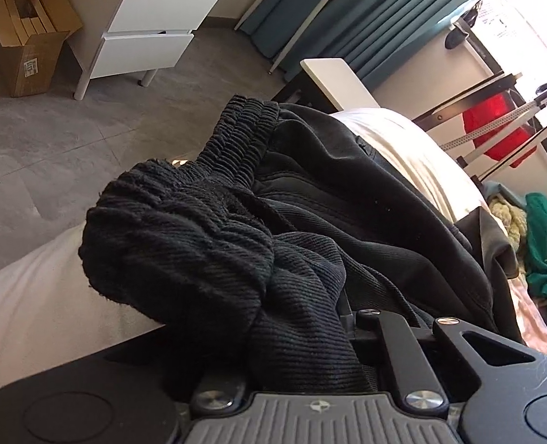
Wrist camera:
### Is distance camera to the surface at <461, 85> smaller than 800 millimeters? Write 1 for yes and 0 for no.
0

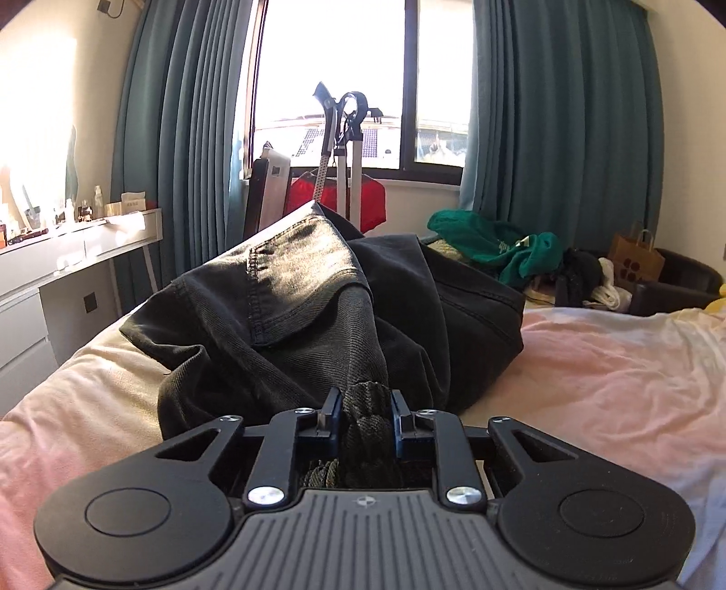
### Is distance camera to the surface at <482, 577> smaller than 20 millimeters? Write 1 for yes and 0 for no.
0

